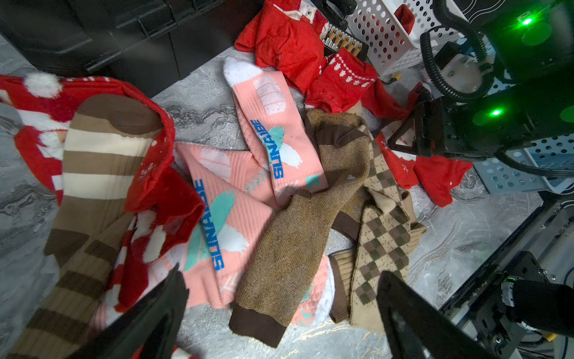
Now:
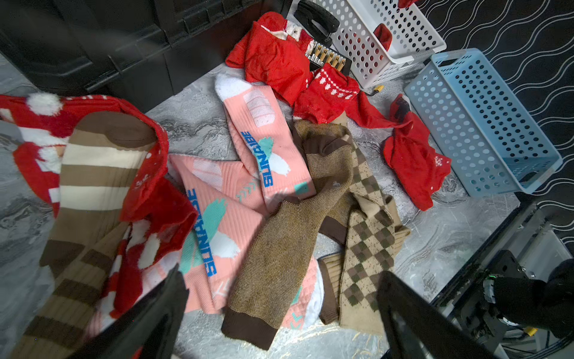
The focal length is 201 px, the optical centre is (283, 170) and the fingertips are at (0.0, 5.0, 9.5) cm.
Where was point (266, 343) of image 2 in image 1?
[275, 341]
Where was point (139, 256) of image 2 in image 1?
[144, 249]
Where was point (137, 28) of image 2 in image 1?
[141, 3]
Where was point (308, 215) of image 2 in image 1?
[320, 210]
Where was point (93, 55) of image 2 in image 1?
[92, 31]
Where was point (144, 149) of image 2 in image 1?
[149, 136]
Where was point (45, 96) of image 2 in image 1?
[43, 76]
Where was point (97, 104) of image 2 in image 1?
[98, 87]
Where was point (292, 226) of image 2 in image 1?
[304, 221]
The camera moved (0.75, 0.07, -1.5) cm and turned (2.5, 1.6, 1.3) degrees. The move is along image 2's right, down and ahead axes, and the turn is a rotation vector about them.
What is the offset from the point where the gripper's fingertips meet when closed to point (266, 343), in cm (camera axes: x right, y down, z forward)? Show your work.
In image 1: (275, 341)
Lens distortion: small
Corrected for the turn = (275, 341) rotated by (-2.5, -1.6, -1.3) degrees = (273, 357)
Shift in y = 357 − 343 = 14 px
Pixels from centre = 357 − 170 = 187 px
Depth = (focal length × move down − pixels from centre × move ahead) / shift = (201 × 0.07 − 187 × (-1.5)) / 14 = (14.07 − (-280.5)) / 14 = 294.57 / 14 = 21.0 cm
Right of the camera ≈ -1.7 cm
Down from the camera ≈ 17.0 cm
Offset = (right, down, depth) − fingertips = (-1.7, 17.0, 21.0) − (0.0, 5.0, 9.5) = (-1.7, 12.0, 11.5) cm
Between the fingers? no
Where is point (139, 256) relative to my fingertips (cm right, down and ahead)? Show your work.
In image 1: (144, 249)
Lens distortion: small
Corrected for the turn = (144, 249) rotated by (-2.5, -1.6, -1.3) degrees = (135, 264)
Shift in y = 264 − 256 = 8 px, too small to triangulate
Estimated depth ≈ 17.7 cm
Right of the camera ≈ -12.7 cm
Down from the camera ≈ 7.1 cm
Offset = (right, down, depth) − fingertips = (-12.7, 7.1, 17.7) − (0.0, 5.0, 9.5) = (-12.7, 2.1, 8.2) cm
Between the fingers? no
